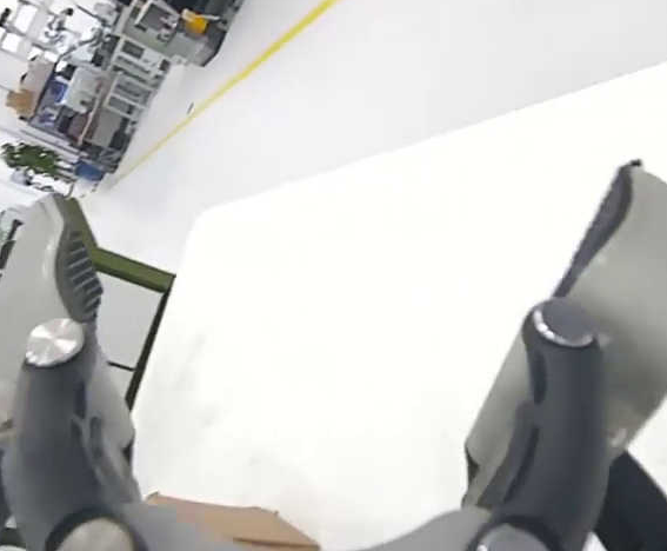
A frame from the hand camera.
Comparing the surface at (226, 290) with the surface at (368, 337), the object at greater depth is the surface at (226, 290).
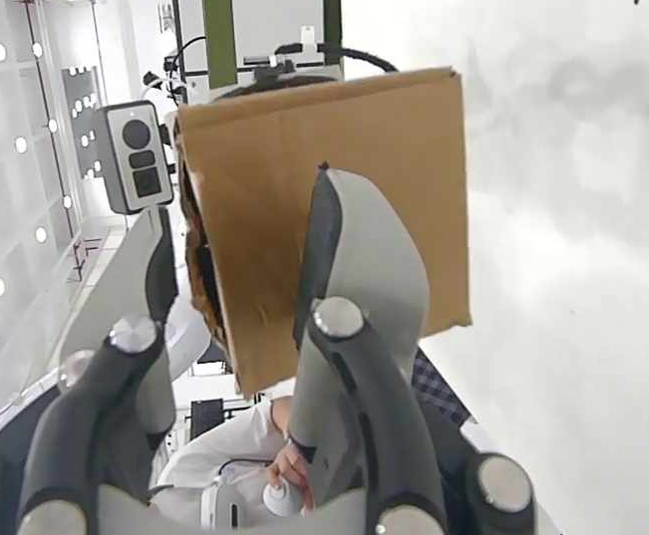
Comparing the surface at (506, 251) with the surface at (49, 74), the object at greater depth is the surface at (49, 74).
